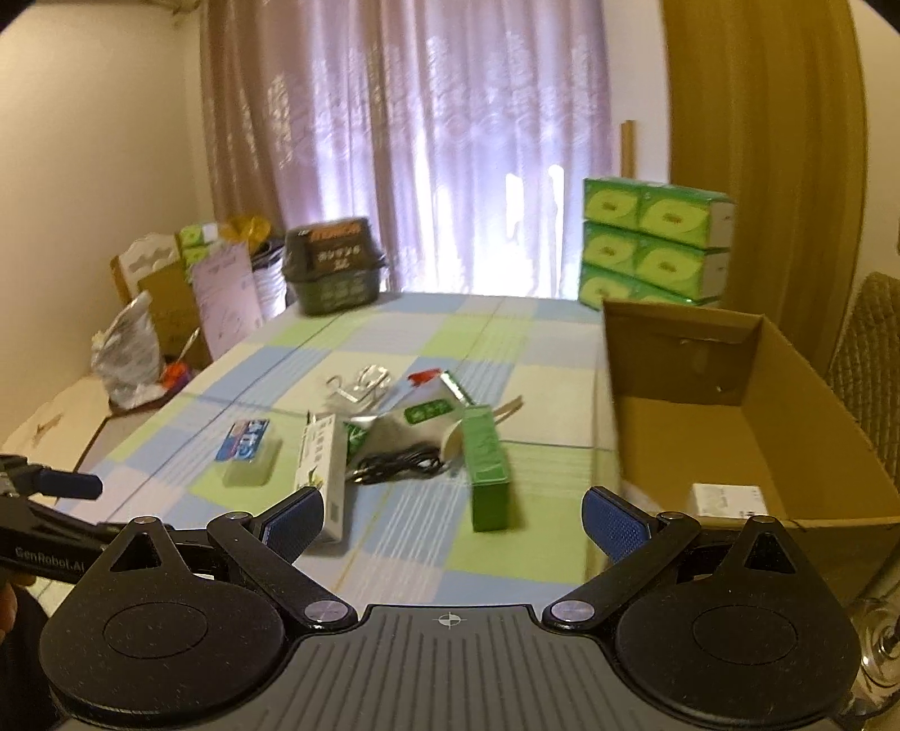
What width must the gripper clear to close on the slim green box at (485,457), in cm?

3.3 centimeters

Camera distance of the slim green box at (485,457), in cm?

33.8 centimeters

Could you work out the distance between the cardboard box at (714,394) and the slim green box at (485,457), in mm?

325 millimeters

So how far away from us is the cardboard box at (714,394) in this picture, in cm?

45.1 centimeters

